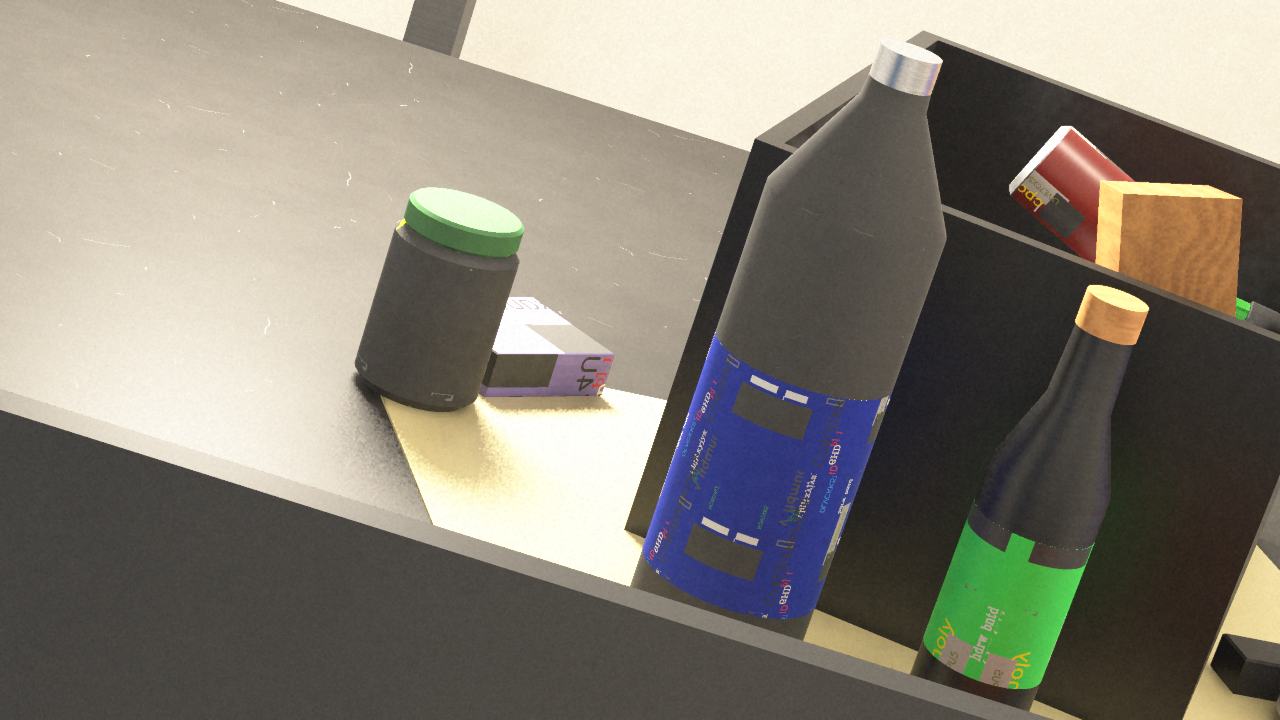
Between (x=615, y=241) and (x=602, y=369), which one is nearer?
(x=602, y=369)

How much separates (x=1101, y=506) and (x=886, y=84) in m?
0.23

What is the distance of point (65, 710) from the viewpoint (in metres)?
1.29

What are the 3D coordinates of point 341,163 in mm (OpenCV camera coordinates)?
(-195, -128, 2191)

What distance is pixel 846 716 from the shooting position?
1.27m

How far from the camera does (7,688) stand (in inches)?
50.76

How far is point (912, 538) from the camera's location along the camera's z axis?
1693mm

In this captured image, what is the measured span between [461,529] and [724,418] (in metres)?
0.18

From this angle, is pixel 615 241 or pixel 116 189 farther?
pixel 615 241

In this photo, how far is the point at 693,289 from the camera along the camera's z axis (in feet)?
7.12

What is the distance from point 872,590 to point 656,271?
51.9 cm

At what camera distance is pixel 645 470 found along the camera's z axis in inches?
68.00

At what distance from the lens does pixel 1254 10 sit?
5.03 metres

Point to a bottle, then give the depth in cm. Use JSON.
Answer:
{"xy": [804, 359], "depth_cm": 153.3}

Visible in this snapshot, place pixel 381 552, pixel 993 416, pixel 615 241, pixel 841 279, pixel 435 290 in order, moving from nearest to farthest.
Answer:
pixel 381 552
pixel 841 279
pixel 993 416
pixel 435 290
pixel 615 241

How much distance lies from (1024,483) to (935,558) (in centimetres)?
14.3

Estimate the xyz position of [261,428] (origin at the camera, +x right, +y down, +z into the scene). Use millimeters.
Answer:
(-194, 35, 1718)

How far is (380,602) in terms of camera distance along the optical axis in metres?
1.27
